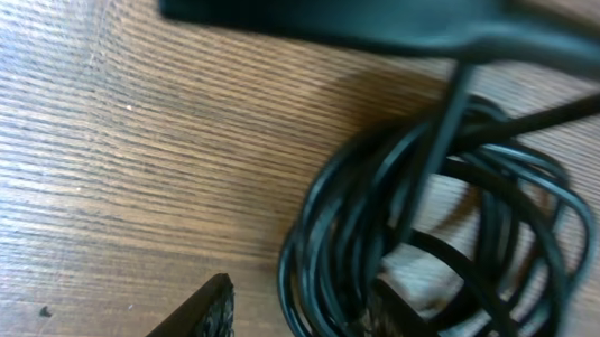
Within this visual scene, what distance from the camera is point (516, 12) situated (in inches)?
4.72

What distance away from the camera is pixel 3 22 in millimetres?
99

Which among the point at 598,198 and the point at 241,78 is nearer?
the point at 241,78

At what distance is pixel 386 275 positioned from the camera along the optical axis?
0.533ft

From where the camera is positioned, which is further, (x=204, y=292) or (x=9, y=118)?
(x=9, y=118)

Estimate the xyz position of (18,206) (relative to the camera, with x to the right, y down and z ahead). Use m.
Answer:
(-0.092, 0.013, 0.119)

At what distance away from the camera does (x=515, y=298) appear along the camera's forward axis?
0.560 feet

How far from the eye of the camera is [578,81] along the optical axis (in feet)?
0.471

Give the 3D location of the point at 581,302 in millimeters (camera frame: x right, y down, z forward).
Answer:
(158, 76, 201)

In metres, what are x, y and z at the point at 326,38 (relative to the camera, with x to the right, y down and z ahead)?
(0.009, -0.042, 0.116)

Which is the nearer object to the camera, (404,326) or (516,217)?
(404,326)

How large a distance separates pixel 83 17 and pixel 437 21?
10.6cm

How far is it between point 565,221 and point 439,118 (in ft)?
0.348

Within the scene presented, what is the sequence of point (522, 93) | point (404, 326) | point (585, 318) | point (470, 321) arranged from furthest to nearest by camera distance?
point (585, 318)
point (470, 321)
point (522, 93)
point (404, 326)

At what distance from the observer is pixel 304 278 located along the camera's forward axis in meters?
0.134

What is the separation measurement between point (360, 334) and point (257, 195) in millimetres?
69

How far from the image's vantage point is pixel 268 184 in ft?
0.440

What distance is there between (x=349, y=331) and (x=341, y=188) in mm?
60

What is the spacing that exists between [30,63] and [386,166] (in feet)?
0.368

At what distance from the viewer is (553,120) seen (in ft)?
0.462

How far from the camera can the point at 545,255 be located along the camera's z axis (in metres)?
0.136

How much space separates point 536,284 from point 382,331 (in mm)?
141

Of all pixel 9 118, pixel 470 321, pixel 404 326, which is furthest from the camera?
pixel 470 321
